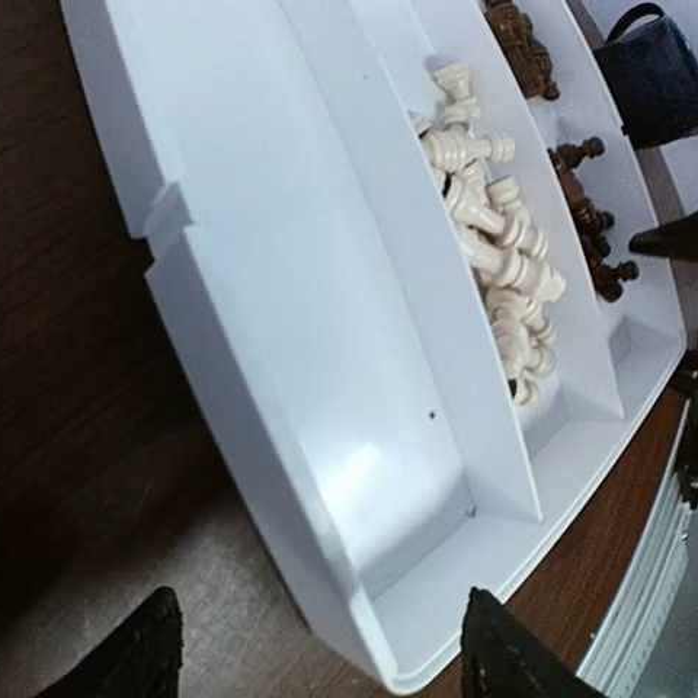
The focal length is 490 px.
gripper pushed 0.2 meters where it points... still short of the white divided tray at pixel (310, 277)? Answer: No
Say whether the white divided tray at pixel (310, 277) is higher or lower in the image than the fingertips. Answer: Higher
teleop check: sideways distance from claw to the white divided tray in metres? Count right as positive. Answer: -0.004
